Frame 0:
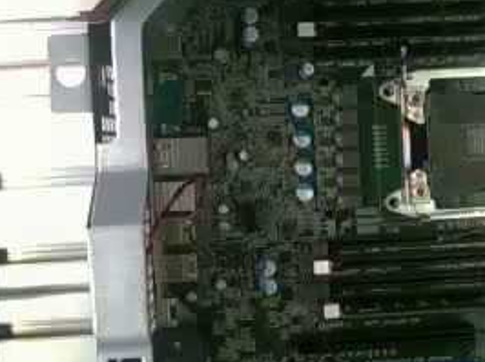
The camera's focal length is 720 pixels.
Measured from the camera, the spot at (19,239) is 384mm away.
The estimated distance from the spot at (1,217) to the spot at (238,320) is 136mm.
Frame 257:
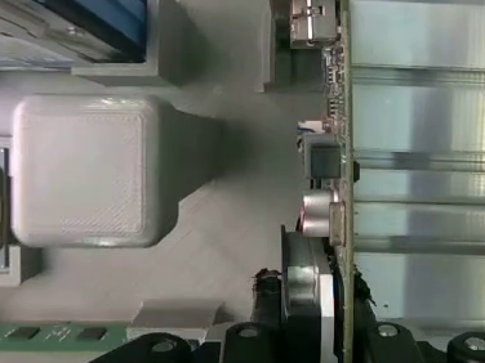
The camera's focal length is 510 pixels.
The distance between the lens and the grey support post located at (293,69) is 218mm.
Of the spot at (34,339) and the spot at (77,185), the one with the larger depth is the spot at (34,339).
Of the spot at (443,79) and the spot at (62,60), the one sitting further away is the spot at (443,79).
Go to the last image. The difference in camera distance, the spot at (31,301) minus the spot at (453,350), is 145mm.
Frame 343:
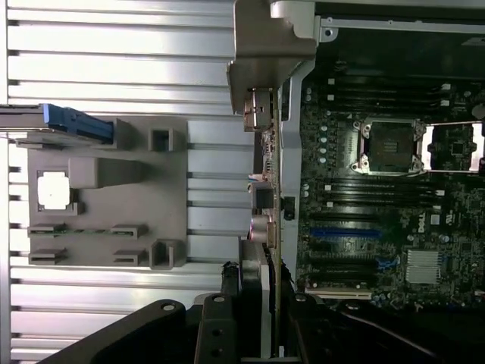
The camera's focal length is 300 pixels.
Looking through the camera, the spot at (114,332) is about 84mm away.
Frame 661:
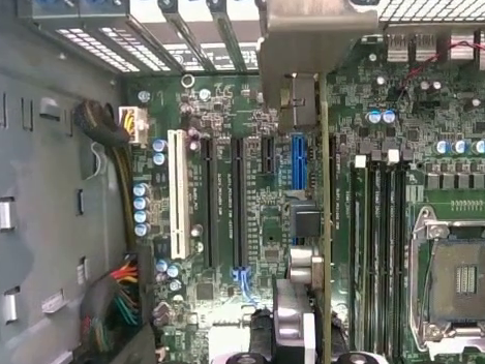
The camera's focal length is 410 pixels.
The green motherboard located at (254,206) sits 281mm from the camera.
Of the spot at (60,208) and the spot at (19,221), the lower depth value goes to the spot at (19,221).
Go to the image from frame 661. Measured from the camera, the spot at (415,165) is 270mm away.
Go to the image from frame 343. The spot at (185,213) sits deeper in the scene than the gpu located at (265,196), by 280mm.
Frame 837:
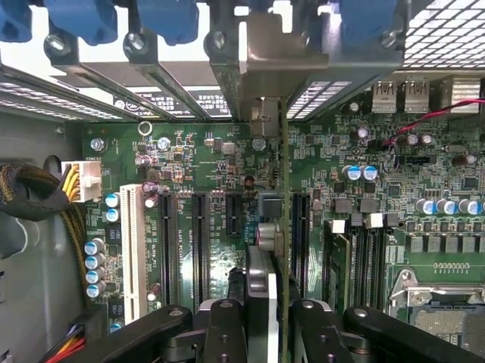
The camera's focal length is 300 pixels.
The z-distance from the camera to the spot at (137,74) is 87mm.
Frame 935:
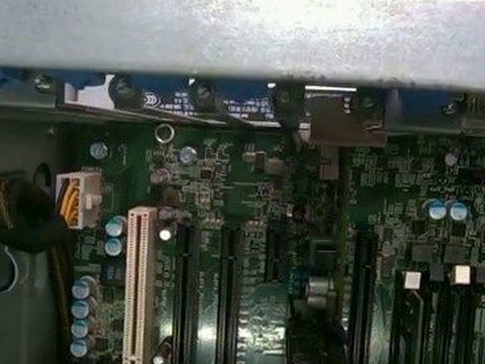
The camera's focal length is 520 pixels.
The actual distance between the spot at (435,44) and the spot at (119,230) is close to 184mm.
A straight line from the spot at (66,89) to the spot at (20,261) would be 104mm long.
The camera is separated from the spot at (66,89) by 134mm.
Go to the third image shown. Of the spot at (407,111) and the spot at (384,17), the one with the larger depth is the spot at (407,111).
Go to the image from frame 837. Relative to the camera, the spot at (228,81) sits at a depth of 93mm.
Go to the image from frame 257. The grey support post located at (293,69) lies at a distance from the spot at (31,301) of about 160mm.
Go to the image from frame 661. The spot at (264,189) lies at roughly 280mm from the camera.
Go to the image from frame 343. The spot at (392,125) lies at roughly 389mm from the camera.
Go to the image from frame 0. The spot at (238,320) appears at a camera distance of 362mm.
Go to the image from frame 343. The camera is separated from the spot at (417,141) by 388mm.
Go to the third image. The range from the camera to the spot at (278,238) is 123mm.
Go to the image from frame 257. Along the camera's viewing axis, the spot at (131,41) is 182mm out.
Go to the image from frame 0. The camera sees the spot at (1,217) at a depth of 384mm.
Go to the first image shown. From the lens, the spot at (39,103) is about 381mm away.
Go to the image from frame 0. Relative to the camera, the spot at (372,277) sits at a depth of 357mm.
